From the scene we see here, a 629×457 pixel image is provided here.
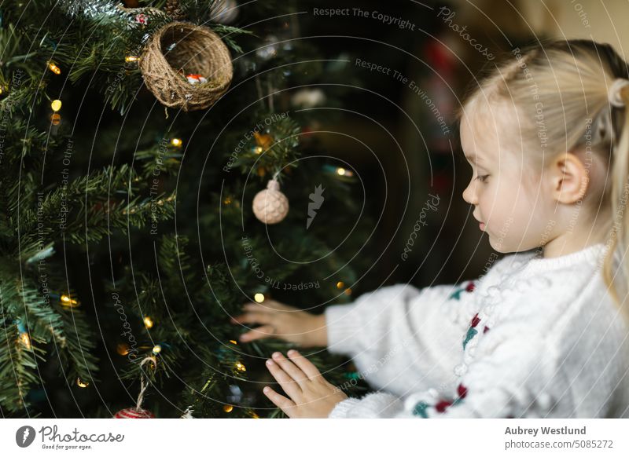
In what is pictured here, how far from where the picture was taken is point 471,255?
2.30ft

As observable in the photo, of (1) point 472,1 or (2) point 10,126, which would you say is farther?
(1) point 472,1

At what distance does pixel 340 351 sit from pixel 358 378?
0.04 meters

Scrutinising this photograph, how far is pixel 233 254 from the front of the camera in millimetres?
674

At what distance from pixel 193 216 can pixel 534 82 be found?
17.0 inches

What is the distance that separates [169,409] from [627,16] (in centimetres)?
69

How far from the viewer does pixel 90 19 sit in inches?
20.6

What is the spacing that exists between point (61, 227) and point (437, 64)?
1.58 ft

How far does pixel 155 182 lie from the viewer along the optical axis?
0.63 metres

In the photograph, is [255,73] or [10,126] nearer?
[10,126]

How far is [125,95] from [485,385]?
48 cm

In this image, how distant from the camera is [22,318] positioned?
1.67 ft

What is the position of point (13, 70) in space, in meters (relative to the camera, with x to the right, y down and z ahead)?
(-0.29, -0.15, 0.52)

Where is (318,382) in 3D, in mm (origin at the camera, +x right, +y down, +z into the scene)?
(5, 180, 619)

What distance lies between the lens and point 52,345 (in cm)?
58

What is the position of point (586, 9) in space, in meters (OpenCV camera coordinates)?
(0.32, -0.26, 0.62)

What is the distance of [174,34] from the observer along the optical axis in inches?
21.9

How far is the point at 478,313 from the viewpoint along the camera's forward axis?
0.63 meters

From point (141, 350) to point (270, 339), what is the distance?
151 mm

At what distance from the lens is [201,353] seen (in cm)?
61
